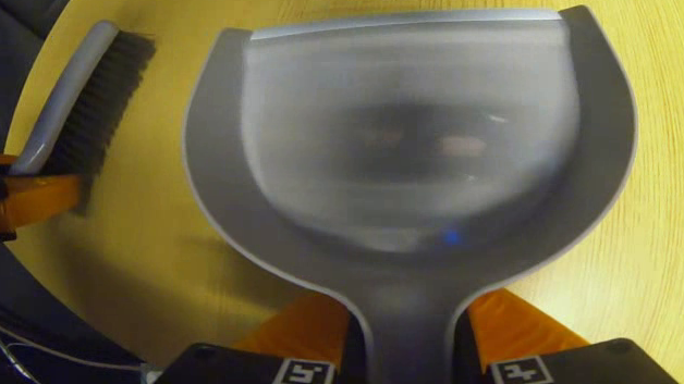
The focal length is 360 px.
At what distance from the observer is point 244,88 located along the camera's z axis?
0.18 m

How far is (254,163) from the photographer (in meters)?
0.17

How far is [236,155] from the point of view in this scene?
17.1cm

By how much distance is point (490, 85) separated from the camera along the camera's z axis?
147 mm

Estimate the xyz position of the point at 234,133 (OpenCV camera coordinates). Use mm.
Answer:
(-56, -32, 174)

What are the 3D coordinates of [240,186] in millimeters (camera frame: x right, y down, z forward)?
(-48, -1, 162)

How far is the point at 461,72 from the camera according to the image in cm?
15.0

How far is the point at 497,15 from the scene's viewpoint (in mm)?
141

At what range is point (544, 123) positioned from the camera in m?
0.14

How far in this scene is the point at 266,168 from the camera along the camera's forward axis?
0.570 feet

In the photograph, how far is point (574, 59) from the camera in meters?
0.13
